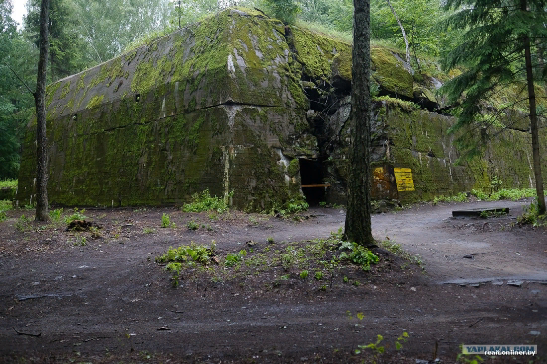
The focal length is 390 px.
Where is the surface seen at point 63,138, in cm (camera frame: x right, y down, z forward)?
(-988, -204, 1831)

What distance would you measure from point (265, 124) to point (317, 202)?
3.86 meters

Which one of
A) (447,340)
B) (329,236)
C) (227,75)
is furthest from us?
(227,75)

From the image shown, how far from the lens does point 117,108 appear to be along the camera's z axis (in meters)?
16.1

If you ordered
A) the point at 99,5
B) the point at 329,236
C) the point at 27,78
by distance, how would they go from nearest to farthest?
the point at 329,236 < the point at 27,78 < the point at 99,5

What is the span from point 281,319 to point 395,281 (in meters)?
1.84

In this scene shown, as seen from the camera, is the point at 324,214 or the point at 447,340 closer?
the point at 447,340

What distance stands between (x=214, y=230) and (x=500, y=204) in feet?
31.2

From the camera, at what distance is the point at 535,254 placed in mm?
6645

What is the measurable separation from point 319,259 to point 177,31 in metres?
12.8

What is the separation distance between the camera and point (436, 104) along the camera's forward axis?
52.4 feet

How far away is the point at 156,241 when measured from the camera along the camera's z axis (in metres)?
8.50

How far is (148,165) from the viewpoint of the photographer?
47.0 feet

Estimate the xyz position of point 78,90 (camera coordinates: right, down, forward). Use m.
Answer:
(-9.59, -4.50, 19.09)

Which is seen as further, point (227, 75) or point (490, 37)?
point (227, 75)

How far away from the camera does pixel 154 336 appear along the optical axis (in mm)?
4113

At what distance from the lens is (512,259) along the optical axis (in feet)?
21.0

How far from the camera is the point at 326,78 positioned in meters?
15.5

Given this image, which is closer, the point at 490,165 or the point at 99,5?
the point at 490,165

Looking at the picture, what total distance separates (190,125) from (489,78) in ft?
29.2

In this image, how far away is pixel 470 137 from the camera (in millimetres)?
9586

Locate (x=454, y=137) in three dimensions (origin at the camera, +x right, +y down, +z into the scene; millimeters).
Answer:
(7369, -1824, 15844)

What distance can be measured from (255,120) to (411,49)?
11305 millimetres
